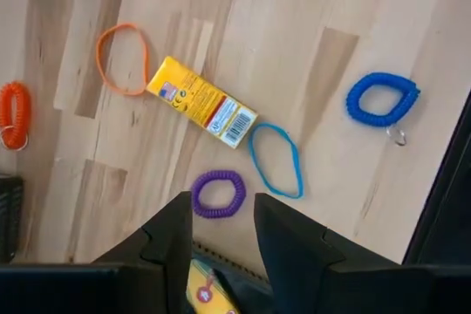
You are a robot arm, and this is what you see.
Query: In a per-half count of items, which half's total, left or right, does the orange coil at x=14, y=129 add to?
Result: Left
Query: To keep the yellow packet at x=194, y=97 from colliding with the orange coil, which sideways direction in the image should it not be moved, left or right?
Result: Left
